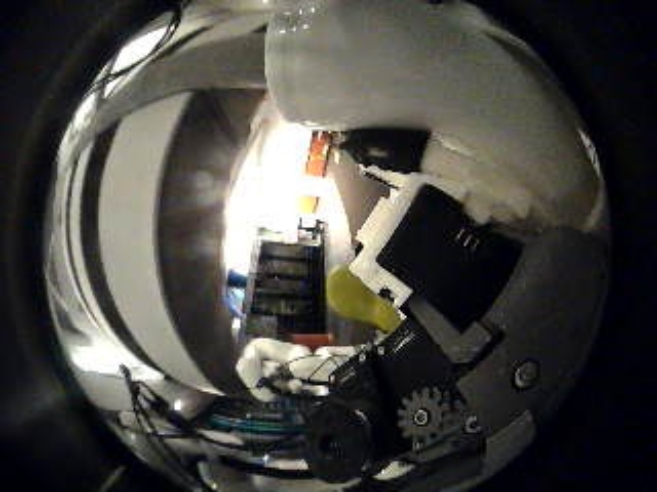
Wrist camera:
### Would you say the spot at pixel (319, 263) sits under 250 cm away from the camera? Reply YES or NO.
NO

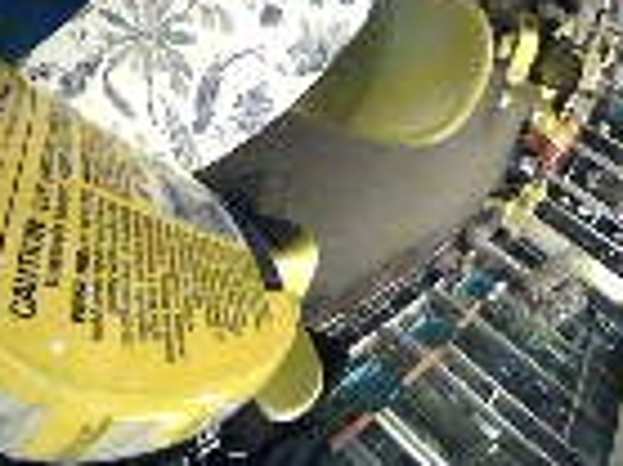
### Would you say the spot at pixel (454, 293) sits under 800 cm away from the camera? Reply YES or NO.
YES

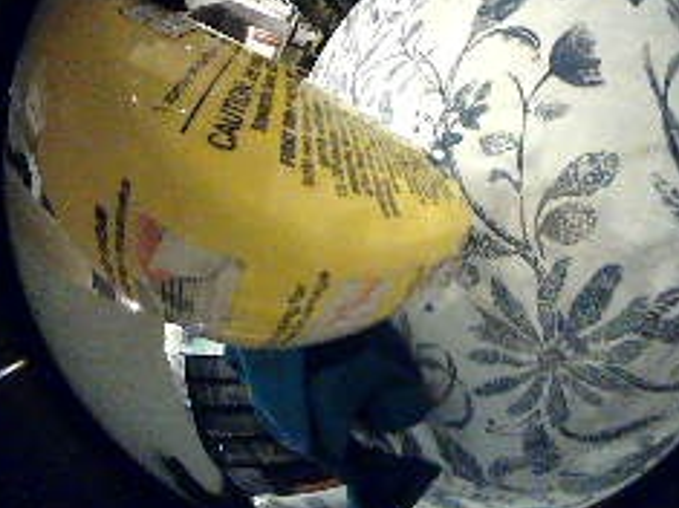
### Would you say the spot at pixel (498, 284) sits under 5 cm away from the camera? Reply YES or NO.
NO

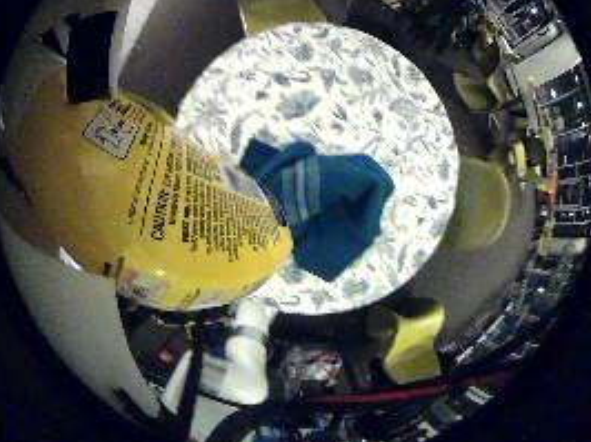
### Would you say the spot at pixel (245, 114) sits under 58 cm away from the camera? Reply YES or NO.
YES

